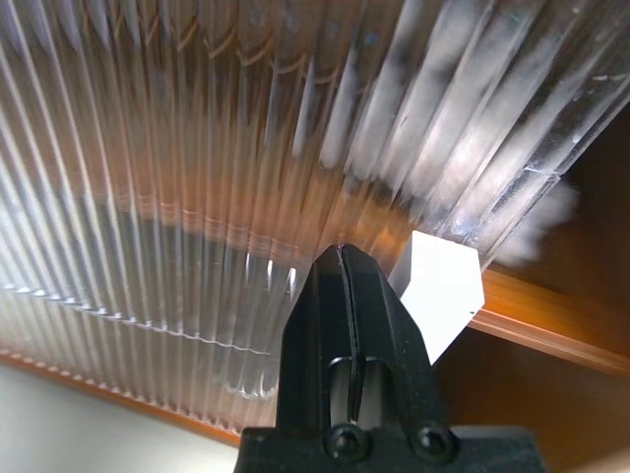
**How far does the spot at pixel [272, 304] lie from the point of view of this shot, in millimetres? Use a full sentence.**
The spot at pixel [272, 304] sits 159 millimetres from the camera.

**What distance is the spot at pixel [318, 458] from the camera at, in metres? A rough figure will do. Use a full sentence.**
The range from the camera to the spot at pixel [318, 458] is 0.06 metres.

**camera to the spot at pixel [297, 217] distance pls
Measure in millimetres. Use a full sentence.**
The distance between the lens and the spot at pixel [297, 217] is 122 millimetres.

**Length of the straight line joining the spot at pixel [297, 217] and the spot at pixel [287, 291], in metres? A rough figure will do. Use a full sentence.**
The 3D distance between the spot at pixel [297, 217] and the spot at pixel [287, 291] comes to 0.04 metres.

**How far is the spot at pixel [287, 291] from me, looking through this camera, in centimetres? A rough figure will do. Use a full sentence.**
Seen from the camera, the spot at pixel [287, 291] lies at a depth of 15 centimetres.

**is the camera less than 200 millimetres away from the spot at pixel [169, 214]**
Yes.

